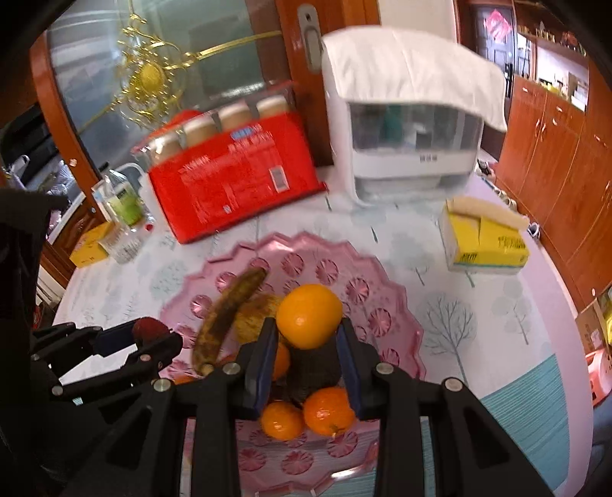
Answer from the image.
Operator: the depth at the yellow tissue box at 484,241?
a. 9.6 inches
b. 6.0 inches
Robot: a. 9.6 inches
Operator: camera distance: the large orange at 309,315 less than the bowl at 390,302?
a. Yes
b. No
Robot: a. Yes
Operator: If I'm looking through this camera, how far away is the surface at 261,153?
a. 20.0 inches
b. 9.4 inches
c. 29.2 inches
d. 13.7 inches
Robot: d. 13.7 inches
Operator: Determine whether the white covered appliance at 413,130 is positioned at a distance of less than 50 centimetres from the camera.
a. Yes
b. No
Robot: a. Yes
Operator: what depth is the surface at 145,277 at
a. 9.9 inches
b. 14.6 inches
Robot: b. 14.6 inches
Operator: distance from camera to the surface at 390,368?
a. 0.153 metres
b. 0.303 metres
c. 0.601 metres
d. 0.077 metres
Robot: d. 0.077 metres
